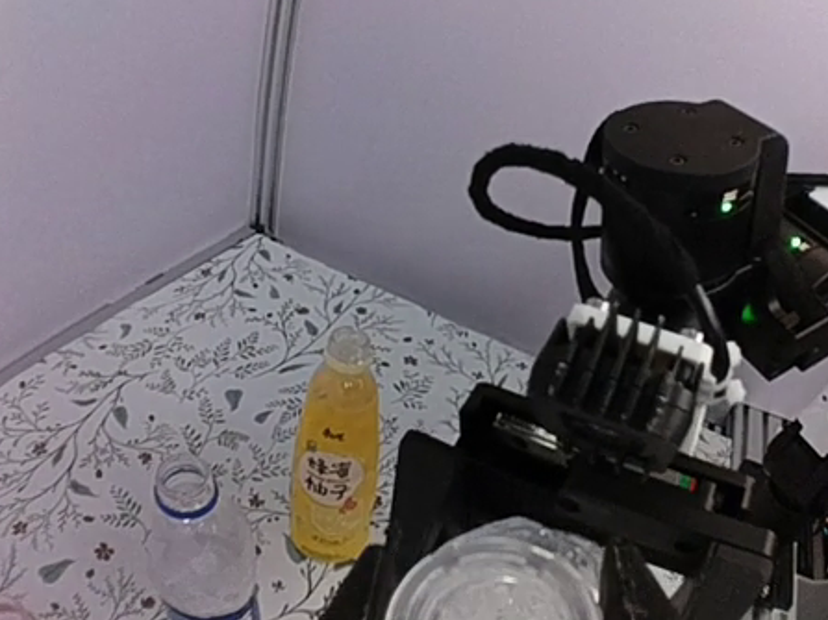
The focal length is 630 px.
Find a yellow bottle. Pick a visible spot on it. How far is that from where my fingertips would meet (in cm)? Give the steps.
Where the fingertips would meet: pixel (497, 572), depth ≈ 9.4 cm
Yellow bottle: pixel (336, 465), depth ≈ 40.5 cm
Forward = object depth - fingertip depth = 40.5 - 9.4 = 31.1 cm
Right of the fingertips ≈ -10.9 cm
Down from the fingertips ≈ 9.3 cm
Straight-line distance = √(forward² + right² + down²) = √(31.1² + (-10.9)² + 9.3²) = 34.2 cm
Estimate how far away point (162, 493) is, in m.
0.245
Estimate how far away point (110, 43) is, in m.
0.543
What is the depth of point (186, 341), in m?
0.642
